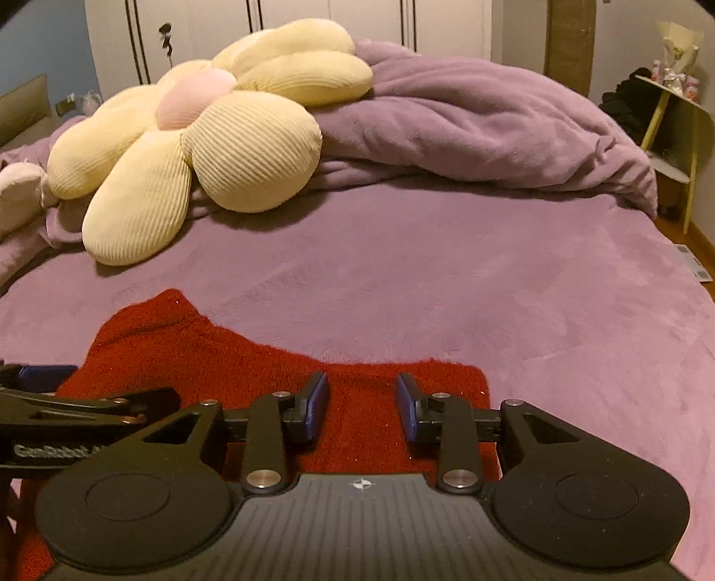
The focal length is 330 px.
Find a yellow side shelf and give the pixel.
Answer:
(670, 134)

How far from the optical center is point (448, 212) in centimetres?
32.8

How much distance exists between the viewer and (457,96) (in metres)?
0.338

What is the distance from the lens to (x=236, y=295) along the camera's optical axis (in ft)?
0.896

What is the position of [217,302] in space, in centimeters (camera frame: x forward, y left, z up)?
(27.0, 12.5, -0.1)

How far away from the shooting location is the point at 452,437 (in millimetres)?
73

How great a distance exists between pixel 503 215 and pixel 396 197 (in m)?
0.118

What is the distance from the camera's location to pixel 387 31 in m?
1.286

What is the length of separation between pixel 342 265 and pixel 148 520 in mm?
257

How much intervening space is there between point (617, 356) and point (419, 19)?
1806 millimetres

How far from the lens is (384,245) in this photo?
0.297 m

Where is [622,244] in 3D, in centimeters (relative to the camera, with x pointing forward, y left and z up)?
(27.4, -28.0, 6.1)

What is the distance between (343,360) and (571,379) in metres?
0.152

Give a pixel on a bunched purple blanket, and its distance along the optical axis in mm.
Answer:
[469, 121], 331 mm

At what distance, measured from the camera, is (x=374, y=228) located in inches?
12.53

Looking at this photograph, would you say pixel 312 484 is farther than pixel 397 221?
No

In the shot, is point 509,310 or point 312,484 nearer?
point 312,484

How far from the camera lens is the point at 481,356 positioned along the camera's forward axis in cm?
20.2
